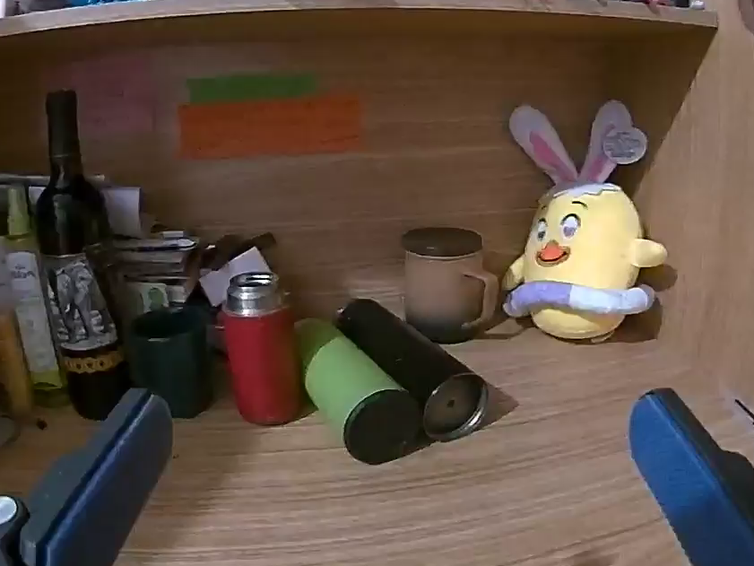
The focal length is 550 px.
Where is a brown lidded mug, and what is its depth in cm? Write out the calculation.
Position in the image: (445, 283)
Edge pixels: (402, 286), (497, 282)
Apparent size = sqrt((497 - 402)**2 + (286 - 282)**2) = 95 px
Actual size ~ 10.9 cm
Depth = focal length * actual size / apparent size = 550 * 10.9 / 95 = 63.1 cm
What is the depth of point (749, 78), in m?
0.422
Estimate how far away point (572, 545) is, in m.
0.310
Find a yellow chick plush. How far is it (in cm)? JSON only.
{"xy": [584, 256], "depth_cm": 56.7}
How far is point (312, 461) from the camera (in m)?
0.412
